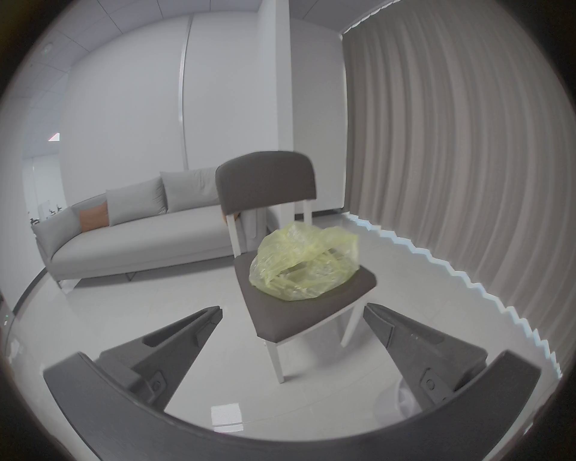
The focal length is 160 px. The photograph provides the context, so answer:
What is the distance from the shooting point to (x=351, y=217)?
216.9 cm

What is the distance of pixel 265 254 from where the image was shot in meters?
0.45

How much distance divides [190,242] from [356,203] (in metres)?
1.99

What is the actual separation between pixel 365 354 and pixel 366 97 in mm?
2405

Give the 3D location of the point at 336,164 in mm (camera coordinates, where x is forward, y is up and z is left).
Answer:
(1994, 933, -670)

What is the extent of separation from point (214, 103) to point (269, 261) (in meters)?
1.80

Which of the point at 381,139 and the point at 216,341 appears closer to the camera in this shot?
the point at 216,341

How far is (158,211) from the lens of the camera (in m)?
1.21

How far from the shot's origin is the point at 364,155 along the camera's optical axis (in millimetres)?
1710

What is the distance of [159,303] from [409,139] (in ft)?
8.17

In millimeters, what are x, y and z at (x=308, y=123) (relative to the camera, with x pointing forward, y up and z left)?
(1661, 1327, -252)

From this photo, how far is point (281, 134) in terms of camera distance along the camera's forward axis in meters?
0.97

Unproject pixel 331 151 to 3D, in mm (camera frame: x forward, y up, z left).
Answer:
(1899, 1077, -589)

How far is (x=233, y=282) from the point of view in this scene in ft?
3.44

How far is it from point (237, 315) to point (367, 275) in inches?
28.54

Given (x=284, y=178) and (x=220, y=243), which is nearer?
(x=284, y=178)

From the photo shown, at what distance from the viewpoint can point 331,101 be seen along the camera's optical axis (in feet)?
5.34

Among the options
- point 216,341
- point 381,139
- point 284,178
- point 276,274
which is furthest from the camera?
point 381,139

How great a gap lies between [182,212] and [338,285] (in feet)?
4.59

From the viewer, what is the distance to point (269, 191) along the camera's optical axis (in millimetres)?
550

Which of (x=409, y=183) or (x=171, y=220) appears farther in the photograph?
(x=409, y=183)

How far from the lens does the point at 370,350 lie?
22.22 inches

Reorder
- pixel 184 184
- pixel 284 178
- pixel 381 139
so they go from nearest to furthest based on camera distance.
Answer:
pixel 284 178
pixel 184 184
pixel 381 139
